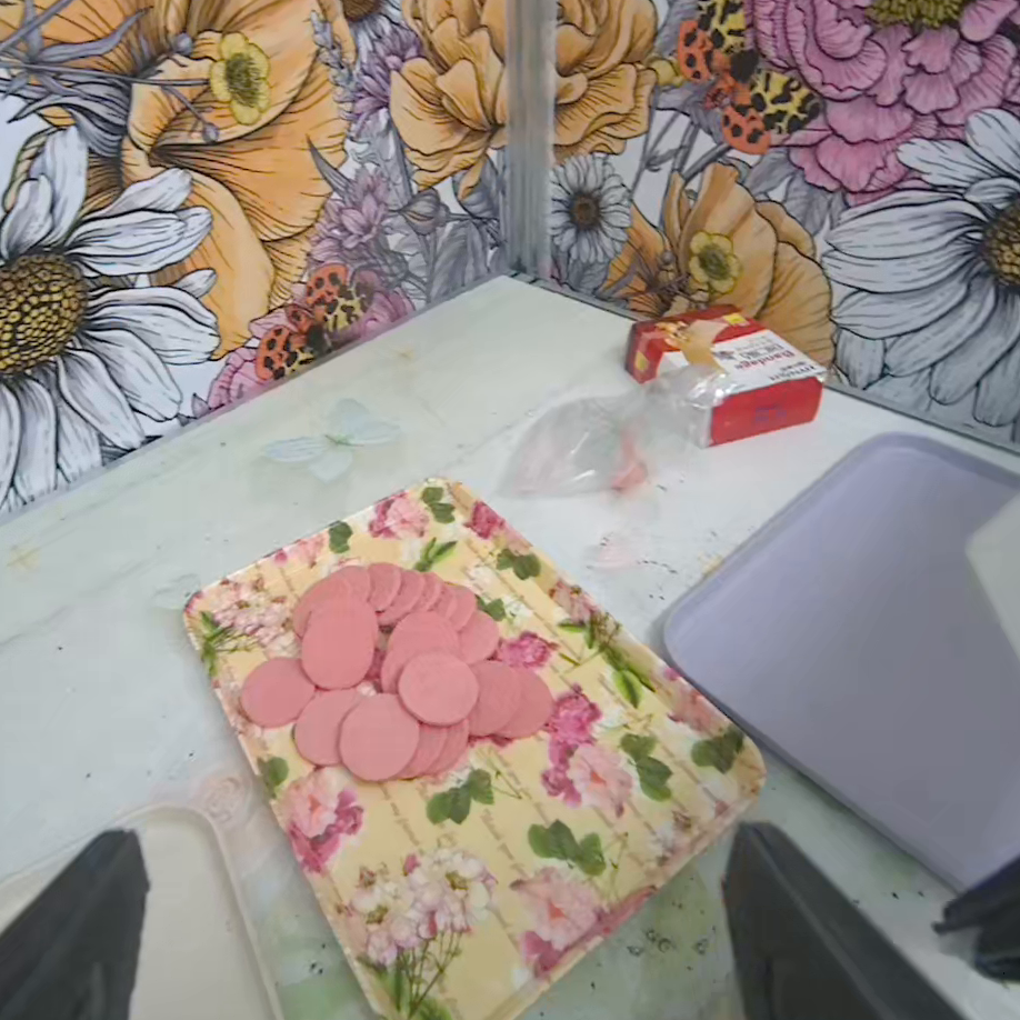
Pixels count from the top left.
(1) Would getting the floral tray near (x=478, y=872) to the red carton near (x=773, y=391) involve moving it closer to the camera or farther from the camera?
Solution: farther
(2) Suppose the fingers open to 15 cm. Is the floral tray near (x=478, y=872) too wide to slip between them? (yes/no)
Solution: yes
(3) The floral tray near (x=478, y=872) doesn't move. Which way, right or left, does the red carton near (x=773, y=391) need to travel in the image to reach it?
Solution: left
